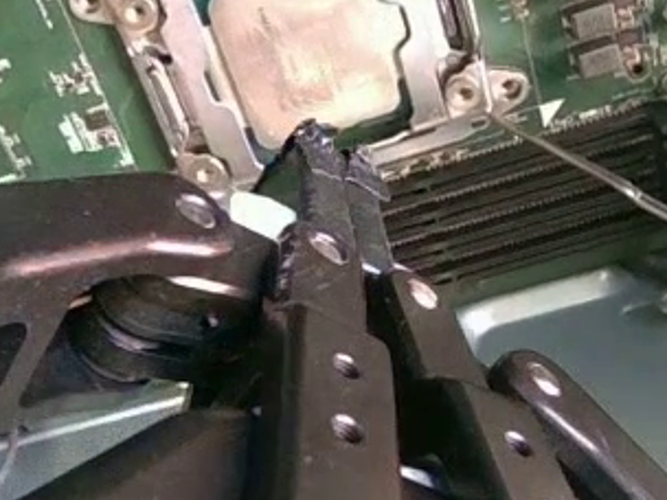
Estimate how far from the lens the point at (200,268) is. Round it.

11 cm.

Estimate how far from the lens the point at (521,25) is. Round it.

22 cm.

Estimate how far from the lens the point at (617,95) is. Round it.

23 cm.

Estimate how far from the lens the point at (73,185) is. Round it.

10 cm.

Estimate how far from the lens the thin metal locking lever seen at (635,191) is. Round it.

24 cm.

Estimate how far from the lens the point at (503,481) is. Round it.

9 cm.

